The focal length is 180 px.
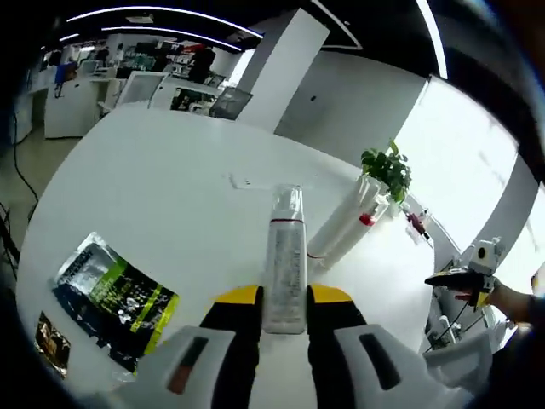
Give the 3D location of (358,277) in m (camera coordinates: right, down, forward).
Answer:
(0.186, 0.162, 0.347)

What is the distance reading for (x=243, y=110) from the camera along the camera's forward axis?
8.040ft

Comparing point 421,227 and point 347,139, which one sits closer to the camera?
point 421,227

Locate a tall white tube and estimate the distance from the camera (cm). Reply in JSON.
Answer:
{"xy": [341, 223], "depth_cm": 24.6}

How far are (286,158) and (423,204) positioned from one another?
7.159 feet

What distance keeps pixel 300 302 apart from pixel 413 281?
2.019ft

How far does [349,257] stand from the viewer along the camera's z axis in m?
0.390

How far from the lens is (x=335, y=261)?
12.27 inches

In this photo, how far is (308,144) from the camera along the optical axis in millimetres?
3157

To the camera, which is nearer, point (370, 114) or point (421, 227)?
point (421, 227)

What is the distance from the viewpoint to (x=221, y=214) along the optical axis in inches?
12.42

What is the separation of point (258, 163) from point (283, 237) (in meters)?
0.482

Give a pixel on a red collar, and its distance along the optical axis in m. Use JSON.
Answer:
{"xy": [364, 218], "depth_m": 0.264}

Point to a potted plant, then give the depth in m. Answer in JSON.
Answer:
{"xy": [387, 168], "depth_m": 0.856}

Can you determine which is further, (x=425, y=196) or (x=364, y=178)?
(x=425, y=196)

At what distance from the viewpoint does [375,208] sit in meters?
0.263

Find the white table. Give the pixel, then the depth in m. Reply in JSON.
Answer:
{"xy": [153, 196], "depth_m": 0.263}

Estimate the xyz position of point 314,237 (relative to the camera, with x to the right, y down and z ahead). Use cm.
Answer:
(6.2, 5.2, 28.0)

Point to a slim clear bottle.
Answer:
(284, 260)

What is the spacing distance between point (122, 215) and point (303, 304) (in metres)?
0.277

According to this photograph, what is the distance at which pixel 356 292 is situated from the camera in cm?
30.5

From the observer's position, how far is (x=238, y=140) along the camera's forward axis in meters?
0.676
